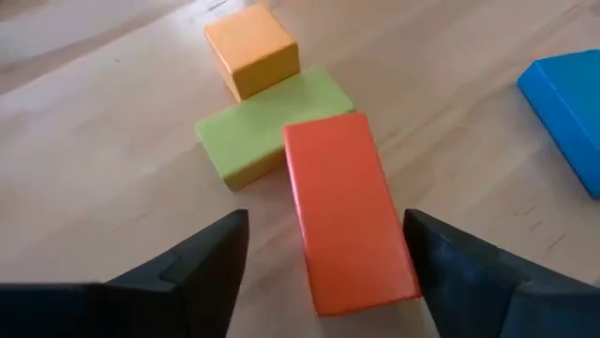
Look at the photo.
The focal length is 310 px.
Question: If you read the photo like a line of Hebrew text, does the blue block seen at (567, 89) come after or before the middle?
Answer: before

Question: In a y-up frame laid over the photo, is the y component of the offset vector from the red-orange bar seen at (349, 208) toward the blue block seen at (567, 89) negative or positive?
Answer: positive

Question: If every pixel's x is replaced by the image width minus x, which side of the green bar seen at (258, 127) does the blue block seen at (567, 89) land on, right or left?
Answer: left

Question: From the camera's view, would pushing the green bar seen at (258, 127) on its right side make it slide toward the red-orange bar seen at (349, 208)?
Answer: no

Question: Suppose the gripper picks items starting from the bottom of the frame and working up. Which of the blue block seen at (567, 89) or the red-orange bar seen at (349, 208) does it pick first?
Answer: the red-orange bar

